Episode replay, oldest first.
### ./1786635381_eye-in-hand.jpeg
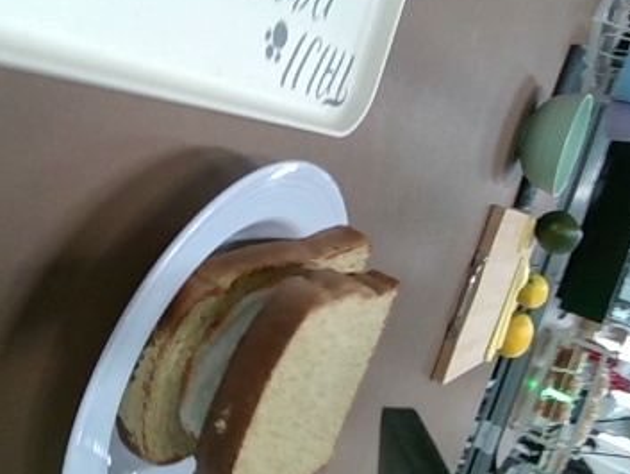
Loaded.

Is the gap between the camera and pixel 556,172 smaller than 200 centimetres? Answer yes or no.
Yes

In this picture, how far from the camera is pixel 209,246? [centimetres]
27.7

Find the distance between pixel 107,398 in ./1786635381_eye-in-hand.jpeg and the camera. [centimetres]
25.4

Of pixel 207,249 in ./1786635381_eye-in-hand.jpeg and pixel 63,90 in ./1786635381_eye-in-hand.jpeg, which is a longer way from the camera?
pixel 207,249 in ./1786635381_eye-in-hand.jpeg

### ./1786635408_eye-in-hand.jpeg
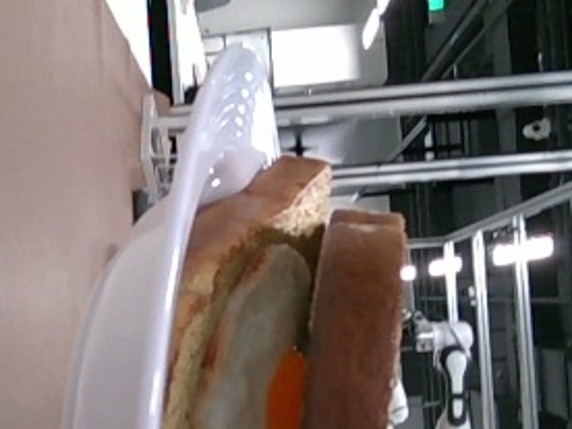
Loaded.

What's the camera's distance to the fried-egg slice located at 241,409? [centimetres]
19.4

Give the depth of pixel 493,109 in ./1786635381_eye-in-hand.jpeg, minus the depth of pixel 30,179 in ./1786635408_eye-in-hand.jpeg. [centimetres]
19.0

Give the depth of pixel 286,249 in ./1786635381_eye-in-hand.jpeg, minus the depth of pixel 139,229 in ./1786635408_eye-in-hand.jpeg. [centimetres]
16.8

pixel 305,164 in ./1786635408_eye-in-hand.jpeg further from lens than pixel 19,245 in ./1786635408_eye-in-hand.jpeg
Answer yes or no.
No

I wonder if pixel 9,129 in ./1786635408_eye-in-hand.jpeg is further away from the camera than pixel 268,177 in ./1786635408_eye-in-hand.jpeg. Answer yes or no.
Yes

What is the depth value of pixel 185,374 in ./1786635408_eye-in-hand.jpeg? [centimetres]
18.6

